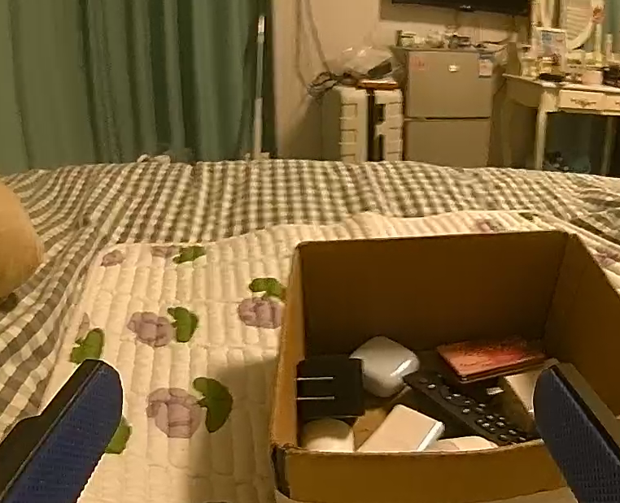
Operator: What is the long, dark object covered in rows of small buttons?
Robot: A remote control
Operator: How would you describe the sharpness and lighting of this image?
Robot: Slightly soft and grainy, with dim, warm indoor light
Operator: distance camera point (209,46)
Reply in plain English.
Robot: The range from the camera to point (209,46) is 88.5 inches.
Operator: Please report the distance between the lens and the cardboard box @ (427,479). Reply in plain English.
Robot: The camera is separated from the cardboard box @ (427,479) by 8.4 inches.
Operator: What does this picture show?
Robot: An open cardboard box holding a remote control and other small items sits on a bed with a floral quilt and checkered bedding, with green curtains, a suitcase, a small fridge and a dressing table in the background.
